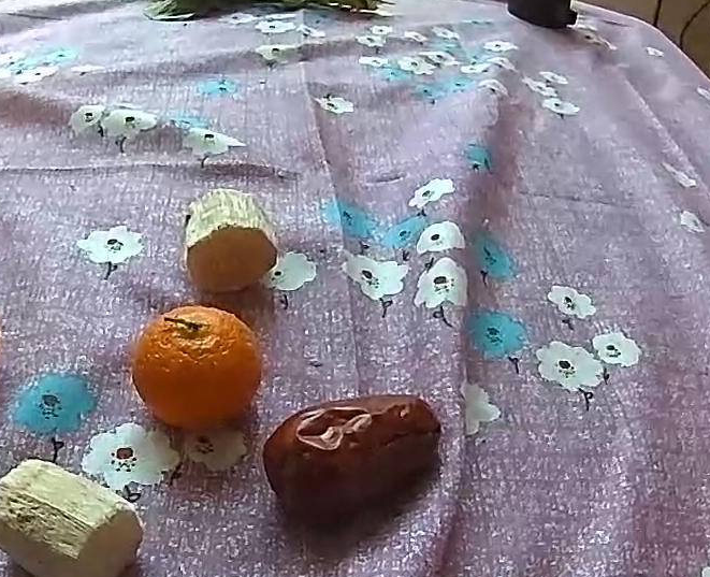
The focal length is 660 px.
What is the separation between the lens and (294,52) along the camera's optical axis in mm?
405

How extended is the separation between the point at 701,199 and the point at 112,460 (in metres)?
0.34

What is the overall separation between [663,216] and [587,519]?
0.651 feet

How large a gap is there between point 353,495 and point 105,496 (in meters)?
0.06

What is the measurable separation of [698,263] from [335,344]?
0.645 feet

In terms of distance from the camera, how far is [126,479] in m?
0.17

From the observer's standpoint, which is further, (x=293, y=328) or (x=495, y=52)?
(x=495, y=52)

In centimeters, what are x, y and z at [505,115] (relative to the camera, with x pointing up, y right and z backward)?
(9.9, 9.0, -36.6)

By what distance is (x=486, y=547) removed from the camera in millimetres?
170

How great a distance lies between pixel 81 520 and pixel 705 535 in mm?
188

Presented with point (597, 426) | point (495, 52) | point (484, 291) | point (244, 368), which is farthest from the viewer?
point (495, 52)

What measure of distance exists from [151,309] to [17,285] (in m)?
0.05

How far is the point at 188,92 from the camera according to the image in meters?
0.35

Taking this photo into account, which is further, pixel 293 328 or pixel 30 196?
pixel 30 196

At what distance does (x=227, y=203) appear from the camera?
220mm

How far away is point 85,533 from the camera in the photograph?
0.13 meters

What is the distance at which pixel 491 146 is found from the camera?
327mm

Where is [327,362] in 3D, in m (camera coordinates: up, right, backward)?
(-0.024, -0.009, -0.211)

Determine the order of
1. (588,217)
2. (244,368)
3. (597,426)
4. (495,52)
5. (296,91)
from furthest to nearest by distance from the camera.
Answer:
(495,52)
(296,91)
(588,217)
(597,426)
(244,368)

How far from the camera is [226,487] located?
17.2 cm

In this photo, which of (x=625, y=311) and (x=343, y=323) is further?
(x=625, y=311)

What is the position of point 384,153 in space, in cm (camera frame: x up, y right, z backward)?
(6.6, 1.6, -32.3)

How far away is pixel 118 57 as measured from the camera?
1.286 feet
